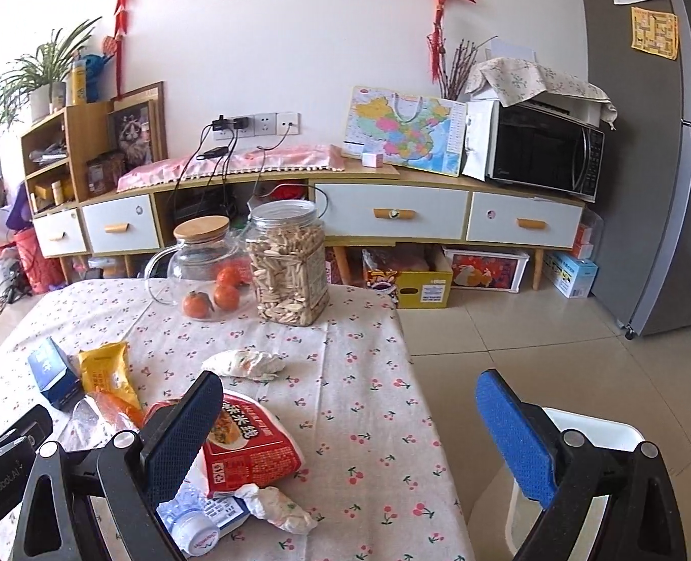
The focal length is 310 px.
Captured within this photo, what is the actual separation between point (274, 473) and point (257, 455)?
2.1 centimetres

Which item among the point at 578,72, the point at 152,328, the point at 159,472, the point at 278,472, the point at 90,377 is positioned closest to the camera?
the point at 159,472

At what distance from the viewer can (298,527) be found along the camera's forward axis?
0.168m

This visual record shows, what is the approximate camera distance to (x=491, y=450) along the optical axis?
0.535m

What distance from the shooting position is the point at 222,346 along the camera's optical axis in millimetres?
372

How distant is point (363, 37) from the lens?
0.867 metres

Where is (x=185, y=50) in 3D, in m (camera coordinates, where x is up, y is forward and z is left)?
(0.898, 0.851, 0.625)

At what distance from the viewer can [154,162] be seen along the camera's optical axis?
103.3 cm

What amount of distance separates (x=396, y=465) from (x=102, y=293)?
57.3cm

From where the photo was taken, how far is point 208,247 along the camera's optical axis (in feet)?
1.295

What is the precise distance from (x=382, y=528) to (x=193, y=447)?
0.636ft

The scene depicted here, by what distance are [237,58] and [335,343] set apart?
3.641ft

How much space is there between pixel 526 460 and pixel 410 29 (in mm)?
1239

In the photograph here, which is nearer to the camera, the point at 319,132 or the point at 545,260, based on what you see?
the point at 319,132

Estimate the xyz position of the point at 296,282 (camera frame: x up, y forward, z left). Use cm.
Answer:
(-0.2, 38.9, 6.2)

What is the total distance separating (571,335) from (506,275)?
33.7 cm

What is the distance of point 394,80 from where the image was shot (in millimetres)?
943

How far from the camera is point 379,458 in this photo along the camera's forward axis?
0.246 metres

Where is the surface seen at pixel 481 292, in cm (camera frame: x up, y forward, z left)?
(-4.3, 107.1, -49.8)

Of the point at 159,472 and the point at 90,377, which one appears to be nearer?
the point at 159,472

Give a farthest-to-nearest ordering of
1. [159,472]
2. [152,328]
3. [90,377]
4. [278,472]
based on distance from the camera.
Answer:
[152,328] → [90,377] → [278,472] → [159,472]

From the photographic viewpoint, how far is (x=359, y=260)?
104.3cm

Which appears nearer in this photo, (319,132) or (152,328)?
(152,328)
